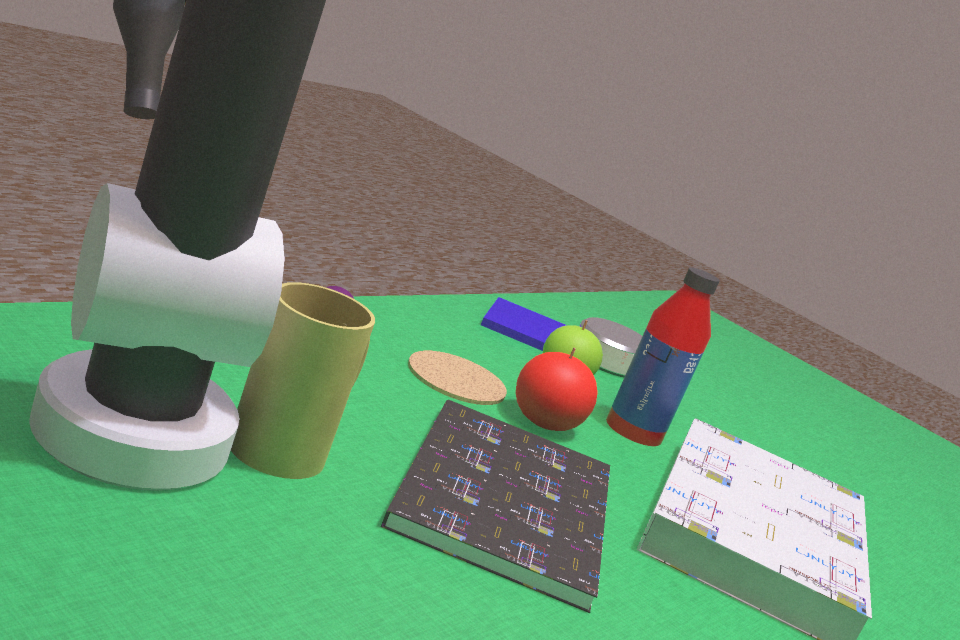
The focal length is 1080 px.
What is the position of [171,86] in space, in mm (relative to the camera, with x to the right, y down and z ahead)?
(-171, -130, 600)

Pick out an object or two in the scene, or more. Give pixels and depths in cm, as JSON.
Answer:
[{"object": "book", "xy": [506, 504], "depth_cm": 77.0}]

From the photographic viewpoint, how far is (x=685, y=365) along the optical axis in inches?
38.72

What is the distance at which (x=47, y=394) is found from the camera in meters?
0.647

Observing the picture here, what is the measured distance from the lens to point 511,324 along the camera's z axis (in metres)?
1.168

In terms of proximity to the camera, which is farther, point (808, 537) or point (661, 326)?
point (661, 326)

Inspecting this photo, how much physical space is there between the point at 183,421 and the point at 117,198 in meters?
0.145

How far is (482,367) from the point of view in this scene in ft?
3.388

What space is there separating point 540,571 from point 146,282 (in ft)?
1.006

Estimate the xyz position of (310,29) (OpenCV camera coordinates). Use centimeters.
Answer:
(-9.4, -16.2, 60.1)

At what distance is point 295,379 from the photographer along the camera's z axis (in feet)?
2.283

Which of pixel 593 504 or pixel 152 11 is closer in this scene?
pixel 593 504

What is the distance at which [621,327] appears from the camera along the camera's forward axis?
1215 millimetres

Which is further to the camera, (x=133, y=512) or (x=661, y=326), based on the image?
(x=661, y=326)

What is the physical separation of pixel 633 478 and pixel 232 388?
0.348 m

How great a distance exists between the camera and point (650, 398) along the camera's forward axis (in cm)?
99.3

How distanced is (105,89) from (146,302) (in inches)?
171.44

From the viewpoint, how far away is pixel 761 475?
945mm
